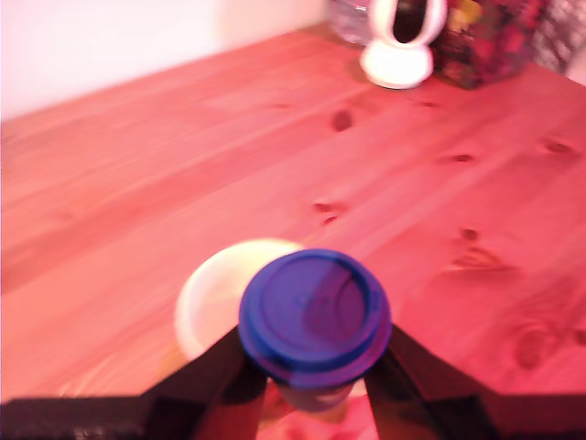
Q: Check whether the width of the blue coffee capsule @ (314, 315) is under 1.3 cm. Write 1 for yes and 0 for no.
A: 0
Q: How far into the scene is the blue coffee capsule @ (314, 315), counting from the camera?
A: Its depth is about 0.090 m.
